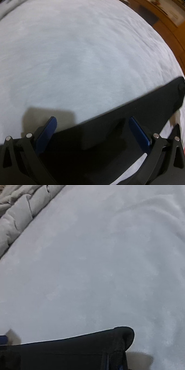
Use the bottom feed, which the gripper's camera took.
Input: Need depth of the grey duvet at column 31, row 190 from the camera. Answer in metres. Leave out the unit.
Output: 0.779
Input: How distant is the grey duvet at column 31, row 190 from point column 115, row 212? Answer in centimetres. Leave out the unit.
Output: 59.5
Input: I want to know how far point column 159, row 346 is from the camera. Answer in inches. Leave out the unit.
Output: 6.3
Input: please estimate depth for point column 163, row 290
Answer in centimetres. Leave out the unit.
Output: 19.7
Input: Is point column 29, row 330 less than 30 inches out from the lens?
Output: yes
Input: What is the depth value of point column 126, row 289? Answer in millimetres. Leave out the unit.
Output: 235
